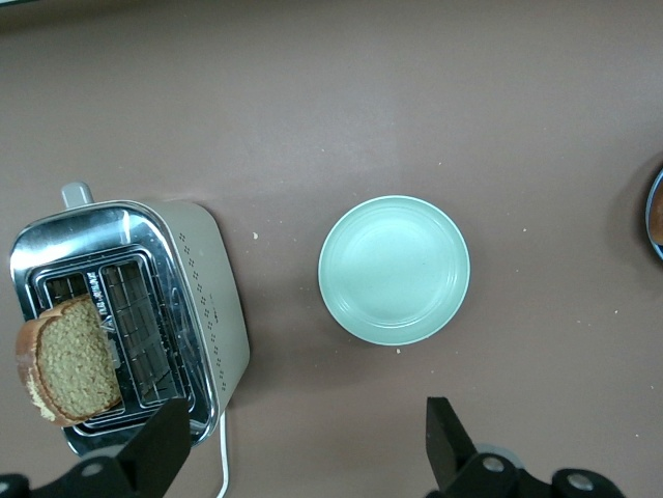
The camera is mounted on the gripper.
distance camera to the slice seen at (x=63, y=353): 344 mm.
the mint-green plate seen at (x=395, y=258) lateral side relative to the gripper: Right.
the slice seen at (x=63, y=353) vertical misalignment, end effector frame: 40 mm down.
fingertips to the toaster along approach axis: 201 mm.
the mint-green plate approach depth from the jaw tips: 381 mm.
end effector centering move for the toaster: 157 mm left, then 35 mm up.
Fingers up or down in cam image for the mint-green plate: Up.
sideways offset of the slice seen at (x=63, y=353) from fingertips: 225 mm left.
